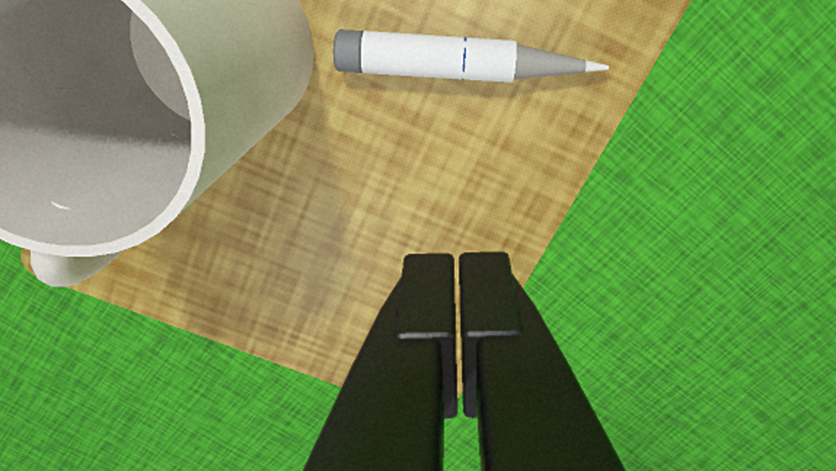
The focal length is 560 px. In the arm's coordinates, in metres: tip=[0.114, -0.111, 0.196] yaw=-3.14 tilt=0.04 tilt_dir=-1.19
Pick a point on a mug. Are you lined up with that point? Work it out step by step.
Mug: at (121, 94)
Where the gripper would land: (457, 127)
Offset right in the picture: about -0.126 m
Offset up in the picture: about 0.022 m
Picture right, in the arm's axes = (cos(yaw), sin(yaw)) = (cos(-3.14), sin(-3.14)) = (-1.000, -0.002)
Picture up, in the arm's axes = (-sin(yaw), cos(yaw)) = (0.002, -1.000)
Move = offset right * picture right + offset up * picture up = -0.126 * (-1.000, -0.002) + 0.022 * (0.002, -1.000) = (0.126, -0.022) m
Goal = tip + move = (0.114, -0.111) + (0.126, -0.022) = (0.240, -0.133) m
Distance to move = sqrt(0.126^2 + (-0.022)^2) = 0.128 m
Lined up (within 0.02 m)? 0.128 >= 0.02, so no
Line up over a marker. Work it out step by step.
Marker: at (449, 57)
Where the gripper would land: (457, 127)
Offset right in the picture: about -0.002 m
Offset up in the picture: about 0.032 m
Picture right, in the arm's axes = (cos(yaw), sin(yaw)) = (cos(-3.14), sin(-3.14)) = (-1.000, -0.002)
Picture up, in the arm's axes = (-sin(yaw), cos(yaw)) = (0.002, -1.000)
Move = offset right * picture right + offset up * picture up = -0.002 * (-1.000, -0.002) + 0.032 * (0.002, -1.000) = (0.002, -0.032) m
Goal = tip + move = (0.114, -0.111) + (0.002, -0.032) = (0.116, -0.143) m
Distance to move = sqrt(0.002^2 + (-0.032)^2) = 0.032 m
Lined up before the move (within 0.02 m)? 0.032 >= 0.02, so no
